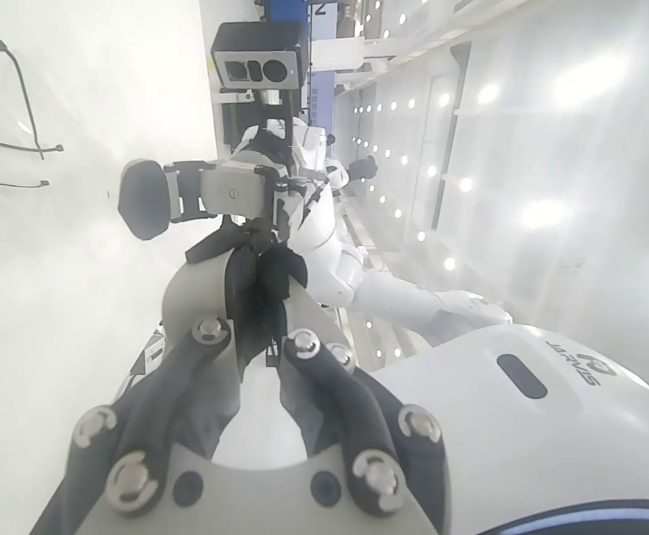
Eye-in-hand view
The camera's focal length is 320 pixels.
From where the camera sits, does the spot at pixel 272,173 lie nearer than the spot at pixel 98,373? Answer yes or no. Yes.
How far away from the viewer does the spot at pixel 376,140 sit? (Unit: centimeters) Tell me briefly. 694.0 centimetres, roughly.
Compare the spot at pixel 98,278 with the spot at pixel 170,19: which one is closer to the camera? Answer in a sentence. That's the spot at pixel 98,278.
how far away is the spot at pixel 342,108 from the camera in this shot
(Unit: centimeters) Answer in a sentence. It's roughly 671.8 centimetres from the lens.
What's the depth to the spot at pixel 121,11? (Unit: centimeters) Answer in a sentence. I'd say 34.4 centimetres.
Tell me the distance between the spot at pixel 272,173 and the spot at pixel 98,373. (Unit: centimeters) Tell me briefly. About 27.9 centimetres, straight-line.
